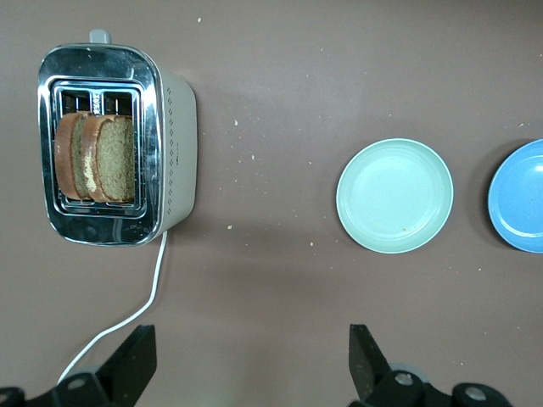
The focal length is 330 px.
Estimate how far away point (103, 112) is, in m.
0.398
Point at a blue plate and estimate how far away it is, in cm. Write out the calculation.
Pixel: (515, 194)
Edges: (515, 151), (515, 247)
Apparent size = 247 - 151 = 96 px
Real size: about 16.5 cm
Distance = focal length * real size / apparent size = 330 * 16.5 / 96 = 56.7 cm
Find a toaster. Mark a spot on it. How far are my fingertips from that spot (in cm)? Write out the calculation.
Where the fingertips would meet: at (253, 331), depth: about 16.4 cm
Toaster: at (98, 76), depth: about 38.4 cm
Ahead = object depth - fingertip depth = 38.4 - 16.4 = 22.0 cm
Right of the fingertips: about -19.6 cm
Down from the fingertips: about -21.6 cm
Total distance = sqrt(ahead^2 + right^2 + down^2) = sqrt(22.0^2 + (-19.6)^2 + (-21.6)^2) = 36.5 cm
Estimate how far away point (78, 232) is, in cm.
42.0
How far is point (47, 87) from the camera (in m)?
0.390
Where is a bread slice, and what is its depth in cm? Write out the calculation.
Pixel: (108, 135)
Edges: (107, 115), (107, 202)
Apparent size = 202 - 115 = 87 px
Real size: about 10.0 cm
Distance = focal length * real size / apparent size = 330 * 10.0 / 87 = 37.9 cm
